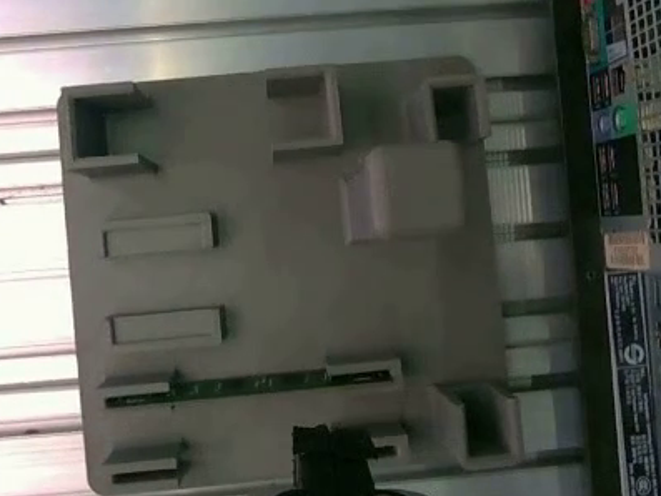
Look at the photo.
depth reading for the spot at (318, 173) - 33 centimetres
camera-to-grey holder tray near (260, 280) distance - 33 centimetres
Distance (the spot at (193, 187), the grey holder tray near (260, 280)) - 6 centimetres
